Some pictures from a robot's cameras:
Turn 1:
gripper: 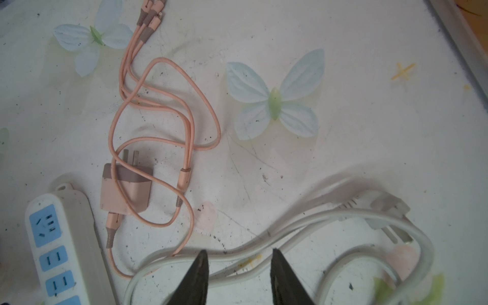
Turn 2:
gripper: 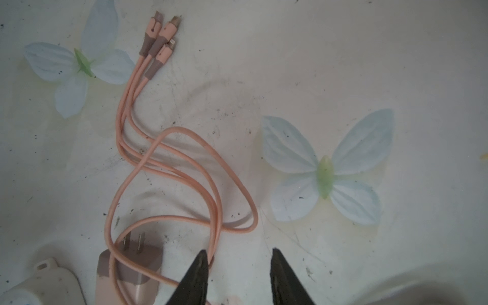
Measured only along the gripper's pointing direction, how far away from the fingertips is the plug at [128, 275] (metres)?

0.019 m

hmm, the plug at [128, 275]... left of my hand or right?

left

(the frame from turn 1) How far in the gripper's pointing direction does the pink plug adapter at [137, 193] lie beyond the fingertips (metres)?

0.082 m

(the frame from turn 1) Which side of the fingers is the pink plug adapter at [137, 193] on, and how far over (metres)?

left by 0.102 m

